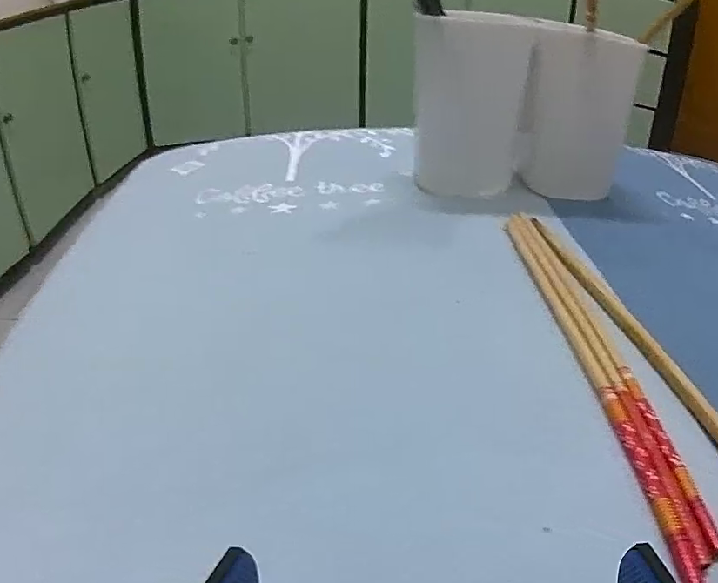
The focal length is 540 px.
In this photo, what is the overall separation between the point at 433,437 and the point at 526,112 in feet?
0.802

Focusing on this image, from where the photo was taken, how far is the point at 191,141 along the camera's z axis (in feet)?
7.137

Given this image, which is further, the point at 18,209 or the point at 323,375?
the point at 18,209

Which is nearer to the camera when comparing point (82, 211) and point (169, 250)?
point (169, 250)

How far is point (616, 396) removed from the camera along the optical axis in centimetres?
18.4

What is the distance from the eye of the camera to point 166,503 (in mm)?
160

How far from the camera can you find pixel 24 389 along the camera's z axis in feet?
0.698

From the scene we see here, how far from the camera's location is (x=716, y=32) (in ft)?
6.337

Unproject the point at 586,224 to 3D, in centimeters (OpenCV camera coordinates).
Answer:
(14.3, -4.7, 32.1)

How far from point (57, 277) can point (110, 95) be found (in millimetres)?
1897

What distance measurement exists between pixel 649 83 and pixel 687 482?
6.622ft

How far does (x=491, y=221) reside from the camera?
0.319m

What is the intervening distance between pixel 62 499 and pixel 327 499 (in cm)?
10.0

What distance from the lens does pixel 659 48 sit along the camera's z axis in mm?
1612

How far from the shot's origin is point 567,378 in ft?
0.658

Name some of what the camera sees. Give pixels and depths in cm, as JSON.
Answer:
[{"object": "red-handled chopsticks", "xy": [620, 405], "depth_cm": 18.1}, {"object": "plain wooden chopstick", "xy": [654, 358], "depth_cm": 20.5}, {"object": "light blue mat", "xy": [264, 378], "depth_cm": 20.8}]

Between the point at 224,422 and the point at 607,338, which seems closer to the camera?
the point at 224,422

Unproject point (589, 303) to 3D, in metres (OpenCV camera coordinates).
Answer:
(0.112, 0.003, 0.246)
